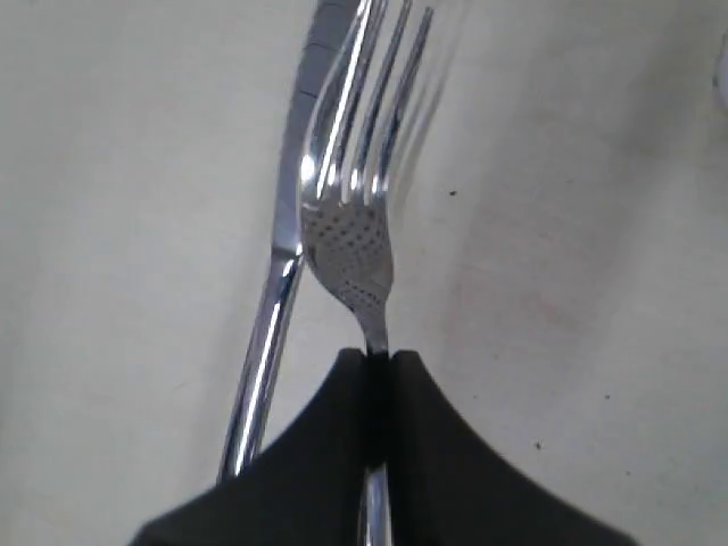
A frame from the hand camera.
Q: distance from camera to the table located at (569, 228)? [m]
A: 0.172
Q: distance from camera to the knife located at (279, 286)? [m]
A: 0.187
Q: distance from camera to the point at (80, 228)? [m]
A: 0.194
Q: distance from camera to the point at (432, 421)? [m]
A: 0.088
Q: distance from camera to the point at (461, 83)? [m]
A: 0.172
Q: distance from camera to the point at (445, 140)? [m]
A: 0.175
